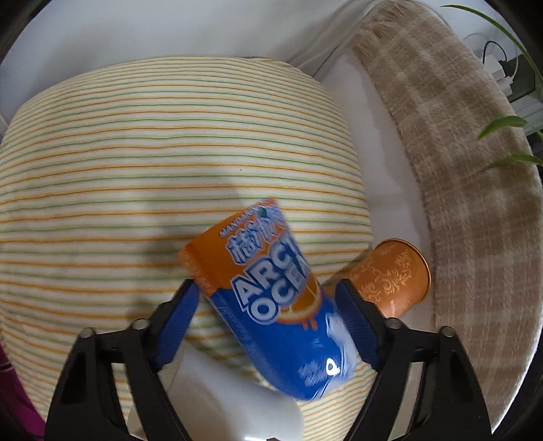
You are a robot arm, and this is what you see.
| distance from camera to the orange-and-blue cup @ 271,298 | 0.092m |
| distance from camera to the spot at pixel 437,161 | 0.139m |
| distance from camera to the spot at pixel 285,295 | 0.095m |
| distance from camera to the spot at pixel 396,89 | 0.159m |
| distance from camera to the spot at pixel 436,177 | 0.143m |
| distance from camera to the spot at pixel 95,150 | 0.121m |
